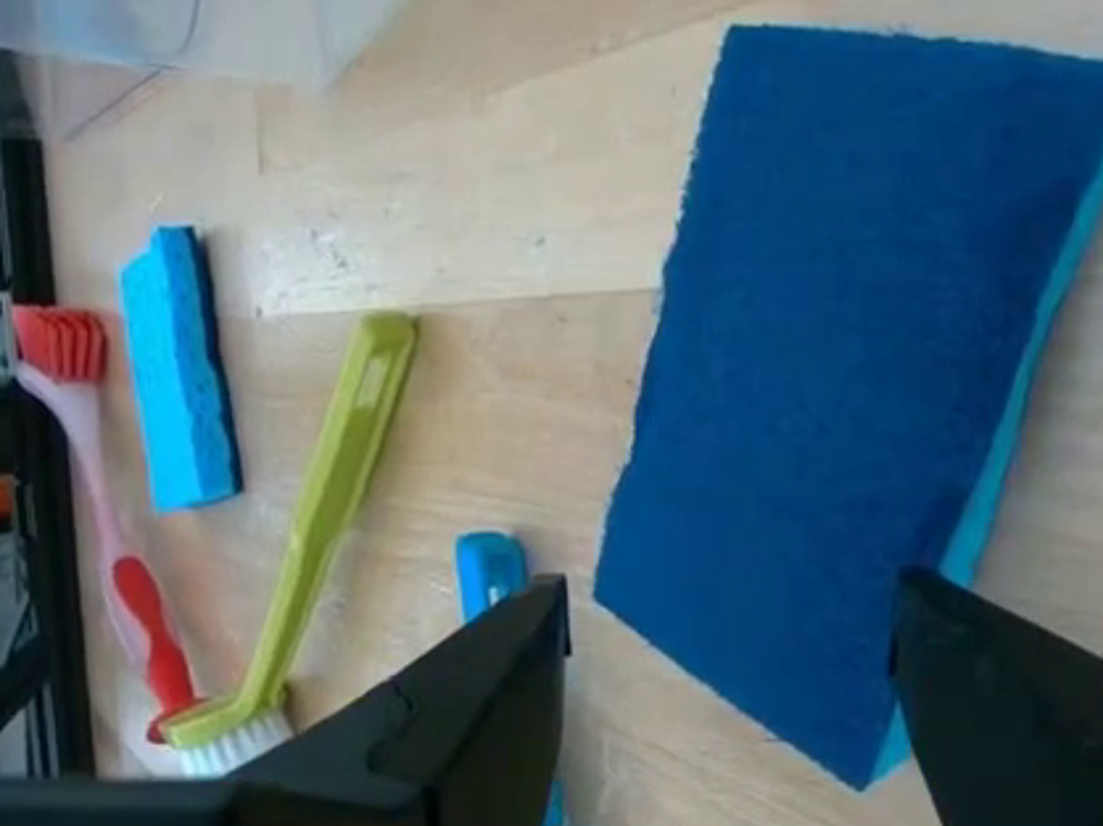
Question: Sorting detections by x ascending, would the blue sponge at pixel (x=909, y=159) come before or after an object sitting exactly at the image centre?
[a] after
[b] before
Answer: a

Question: Swinging the camera right or left would put the blue sponge farther from the centre of view. Which is it?
[a] right
[b] left
Answer: b

